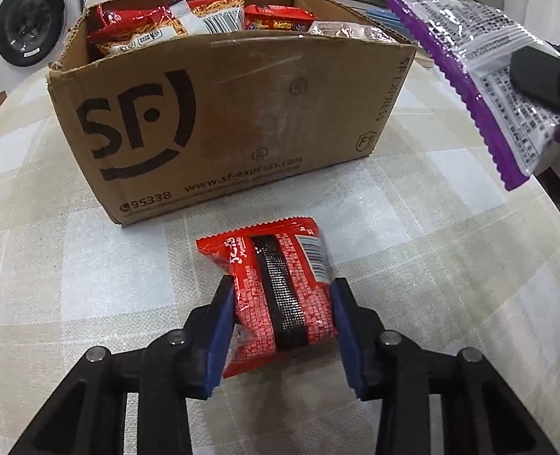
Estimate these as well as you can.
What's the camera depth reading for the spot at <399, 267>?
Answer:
~16.2 cm.
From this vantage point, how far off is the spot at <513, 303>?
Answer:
~15.1 cm.
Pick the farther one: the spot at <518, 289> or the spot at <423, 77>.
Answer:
The spot at <423, 77>.
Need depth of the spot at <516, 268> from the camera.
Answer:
~17.0 cm.
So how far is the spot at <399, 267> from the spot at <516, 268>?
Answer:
~12.0 cm.
